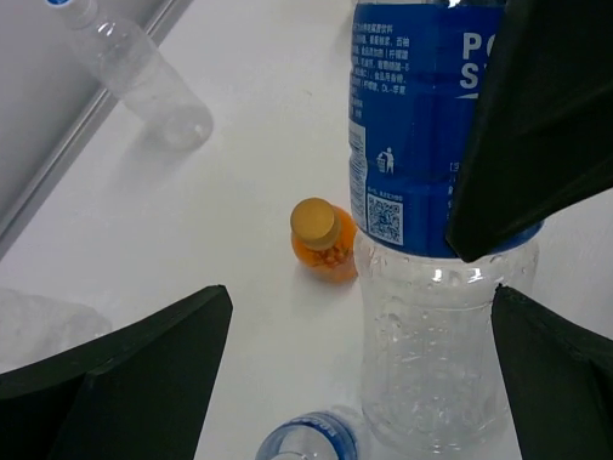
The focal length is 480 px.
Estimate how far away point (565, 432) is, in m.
0.092
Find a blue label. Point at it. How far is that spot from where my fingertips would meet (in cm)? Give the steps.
Where the fingertips would meet: at (355, 297), depth ≈ 14.9 cm
Blue label: at (419, 56), depth ≈ 11.5 cm
Ahead = object depth − fingertip depth = 11.5 − 14.9 = -3.4 cm
Right of the fingertips ≈ 1.7 cm
Down from the fingertips ≈ -6.3 cm
Total distance = √(ahead² + right² + down²) = √((-3.4)² + 1.7² + (-6.3)²) = 7.4 cm
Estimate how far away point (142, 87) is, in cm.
46.1
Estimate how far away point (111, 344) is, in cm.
9.6
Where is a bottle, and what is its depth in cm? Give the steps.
Location: (109, 43)
Edge pixels: (104, 85), (151, 39)
Span in the image = √((151 − 104)² + (85 − 39)²) = 66 px
Real span ≈ 6.2 cm
Depth = focal length × real span ÷ span in the image = 480 × 6.2 ÷ 66 = 45.1 cm
